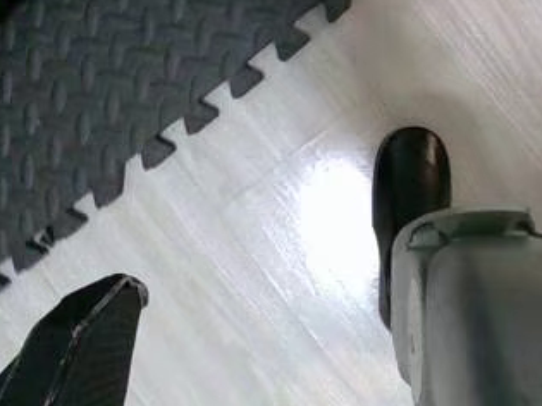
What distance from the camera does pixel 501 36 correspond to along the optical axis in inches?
23.86

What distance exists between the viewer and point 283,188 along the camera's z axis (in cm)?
64.2

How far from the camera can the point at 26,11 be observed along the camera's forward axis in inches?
24.23

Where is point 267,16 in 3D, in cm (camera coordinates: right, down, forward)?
(-0.3, -15.6, 59.0)

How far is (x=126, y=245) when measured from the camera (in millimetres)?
657

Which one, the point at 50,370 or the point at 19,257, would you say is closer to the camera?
the point at 50,370

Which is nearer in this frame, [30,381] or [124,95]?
[30,381]

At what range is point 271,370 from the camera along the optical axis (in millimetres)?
661

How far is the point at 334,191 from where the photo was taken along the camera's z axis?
637mm

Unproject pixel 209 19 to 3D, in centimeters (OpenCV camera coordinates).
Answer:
(-5.2, -15.4, 59.6)

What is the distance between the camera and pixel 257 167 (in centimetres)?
64.1

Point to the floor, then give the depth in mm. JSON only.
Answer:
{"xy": [265, 369], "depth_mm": 661}

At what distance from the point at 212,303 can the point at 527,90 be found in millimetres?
345

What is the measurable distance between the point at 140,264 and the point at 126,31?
209mm

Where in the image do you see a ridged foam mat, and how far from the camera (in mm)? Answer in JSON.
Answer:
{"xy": [95, 92], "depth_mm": 614}

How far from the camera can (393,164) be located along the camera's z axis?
1.938 feet

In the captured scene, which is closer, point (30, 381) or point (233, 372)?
point (30, 381)

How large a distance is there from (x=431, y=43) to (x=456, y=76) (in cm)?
3.7
